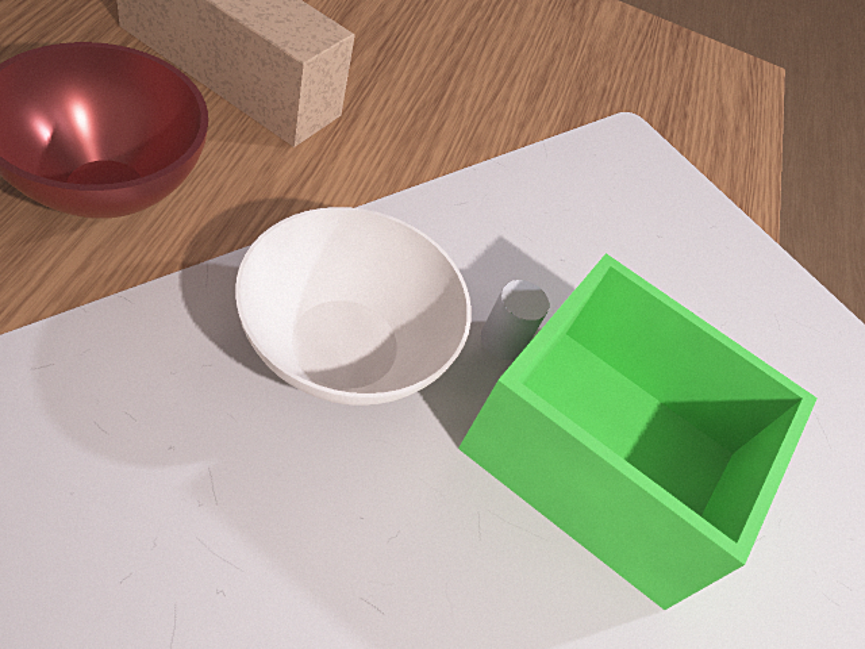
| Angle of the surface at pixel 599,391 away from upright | 90° |
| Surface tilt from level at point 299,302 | 44° |
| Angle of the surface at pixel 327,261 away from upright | 38° |
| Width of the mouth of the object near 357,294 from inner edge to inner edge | 111 mm |
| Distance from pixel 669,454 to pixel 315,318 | 205 mm |
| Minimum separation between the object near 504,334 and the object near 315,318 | 22 mm |
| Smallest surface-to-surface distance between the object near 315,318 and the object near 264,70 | 95 mm |
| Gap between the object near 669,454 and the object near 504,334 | 6 mm |
